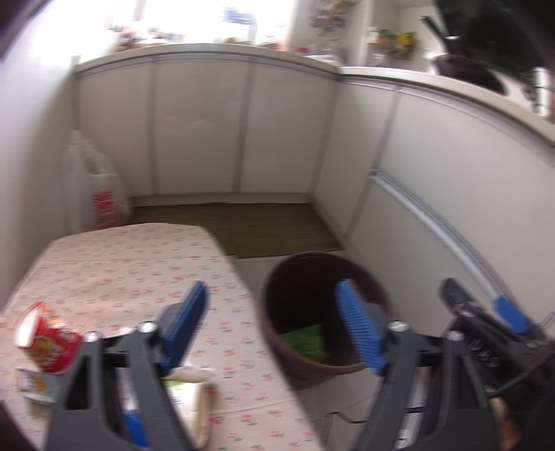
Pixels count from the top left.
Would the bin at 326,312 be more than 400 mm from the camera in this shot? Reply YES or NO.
YES
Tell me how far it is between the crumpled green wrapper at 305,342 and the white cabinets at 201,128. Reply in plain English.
Around 861 mm.
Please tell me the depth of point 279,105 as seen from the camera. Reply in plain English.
Approximately 804 mm.
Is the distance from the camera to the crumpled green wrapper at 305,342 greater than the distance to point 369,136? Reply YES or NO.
NO
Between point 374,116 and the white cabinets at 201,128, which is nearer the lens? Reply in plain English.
I'd say point 374,116.
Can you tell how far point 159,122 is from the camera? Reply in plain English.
Depth: 707 mm.
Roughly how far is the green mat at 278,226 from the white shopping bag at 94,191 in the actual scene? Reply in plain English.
Just about 826 mm.
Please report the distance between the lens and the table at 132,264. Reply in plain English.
Close to 362 mm.
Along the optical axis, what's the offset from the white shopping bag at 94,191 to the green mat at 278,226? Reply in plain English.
By about 397 mm.
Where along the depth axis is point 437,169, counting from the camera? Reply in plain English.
417 mm, roughly.
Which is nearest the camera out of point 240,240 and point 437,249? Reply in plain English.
The closer one is point 437,249.
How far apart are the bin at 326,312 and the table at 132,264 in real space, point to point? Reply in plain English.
Best guess: 470 mm.
